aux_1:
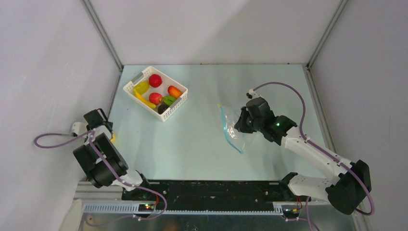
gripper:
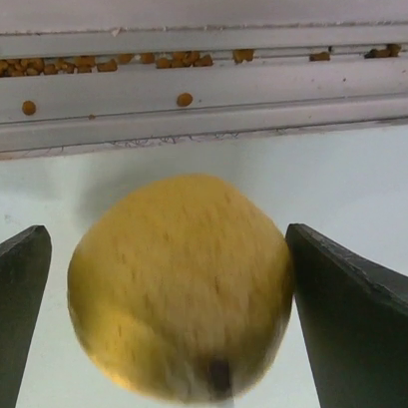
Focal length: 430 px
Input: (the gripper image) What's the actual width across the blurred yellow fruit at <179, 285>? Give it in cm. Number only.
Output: 6.4
